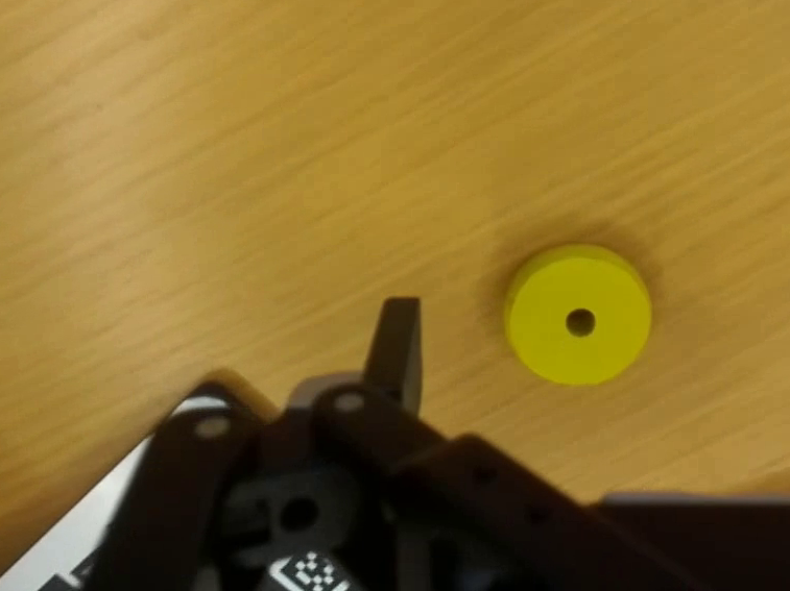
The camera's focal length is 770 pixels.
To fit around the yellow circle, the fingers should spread 3.6 cm.
